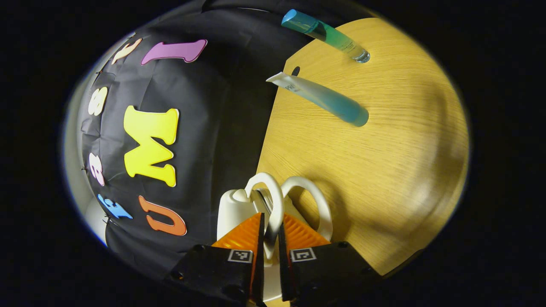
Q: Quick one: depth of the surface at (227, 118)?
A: Approximately 17.5 inches
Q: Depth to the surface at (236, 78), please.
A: Approximately 16.1 inches
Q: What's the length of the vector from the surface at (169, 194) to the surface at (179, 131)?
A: Approximately 12.6 inches
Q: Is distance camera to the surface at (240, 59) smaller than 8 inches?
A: No
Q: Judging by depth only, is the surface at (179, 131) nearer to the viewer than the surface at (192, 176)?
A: Yes
